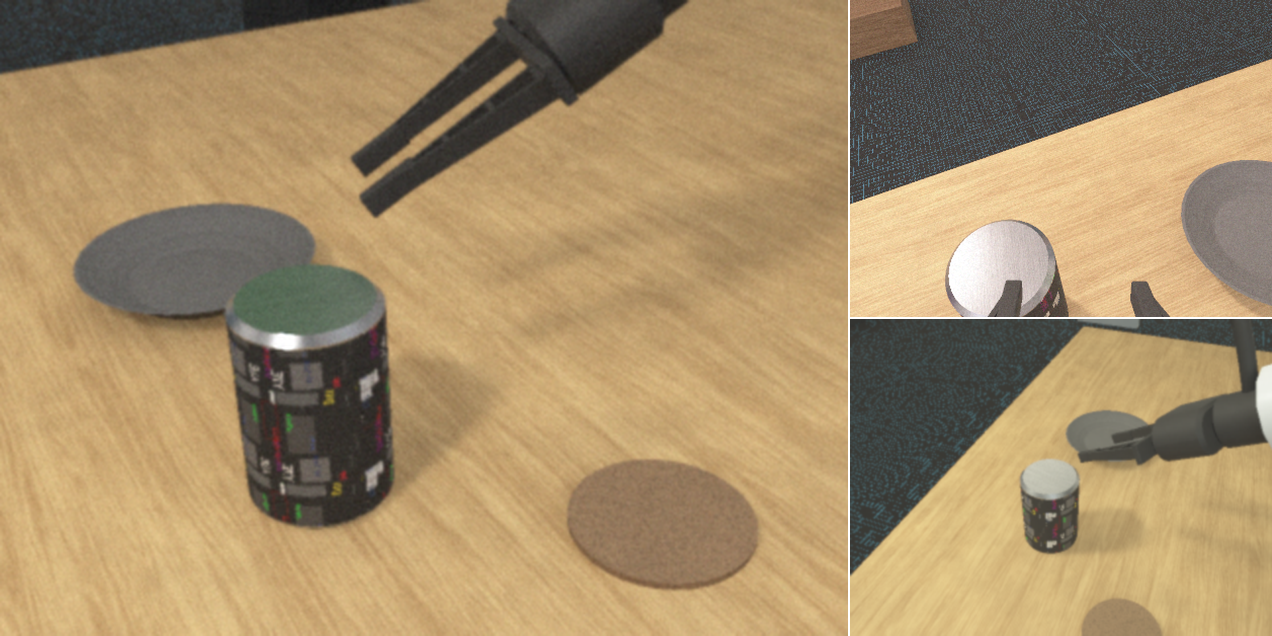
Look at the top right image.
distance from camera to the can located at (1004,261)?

23.0 centimetres

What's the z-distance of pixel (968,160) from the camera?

145.0 centimetres

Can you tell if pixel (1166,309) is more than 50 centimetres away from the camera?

no

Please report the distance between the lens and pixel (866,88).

189.0 centimetres

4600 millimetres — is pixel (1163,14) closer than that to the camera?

yes

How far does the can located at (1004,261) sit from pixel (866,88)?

198.2 centimetres

